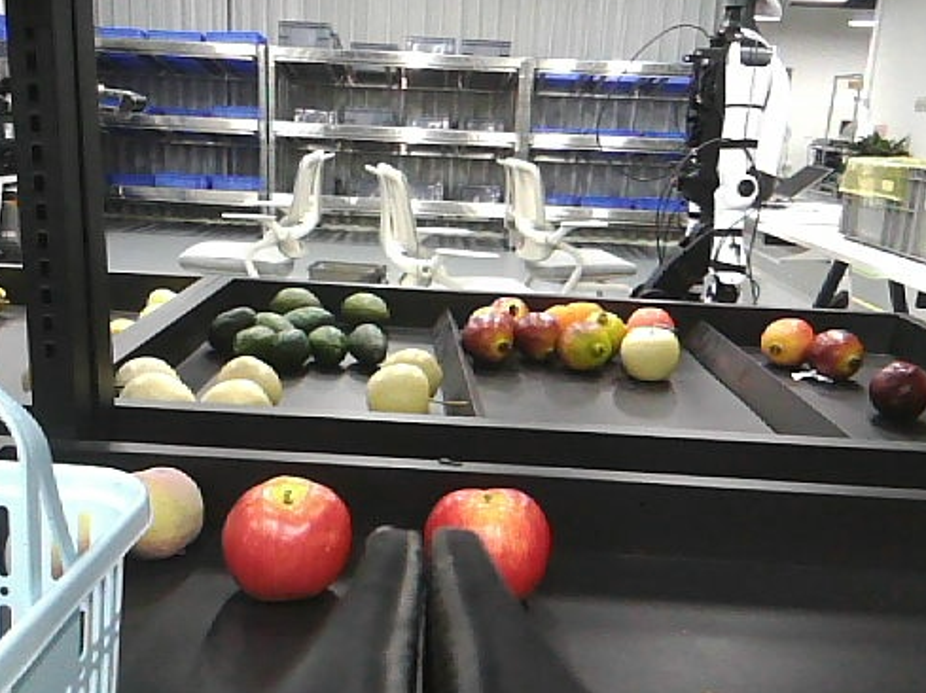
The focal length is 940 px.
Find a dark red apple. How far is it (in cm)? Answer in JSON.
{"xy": [902, 385], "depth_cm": 119.2}
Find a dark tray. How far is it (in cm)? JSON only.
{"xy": [733, 417], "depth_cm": 121.3}
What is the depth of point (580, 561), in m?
0.808
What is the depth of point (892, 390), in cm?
119.6
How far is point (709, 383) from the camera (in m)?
1.368
